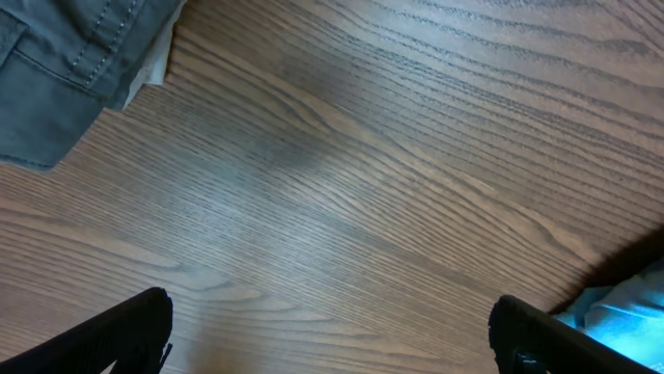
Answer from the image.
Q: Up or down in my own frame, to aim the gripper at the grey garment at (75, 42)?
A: up
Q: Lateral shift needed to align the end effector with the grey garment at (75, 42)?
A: 91 mm to the left
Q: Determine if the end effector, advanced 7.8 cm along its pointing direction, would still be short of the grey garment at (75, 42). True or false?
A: false
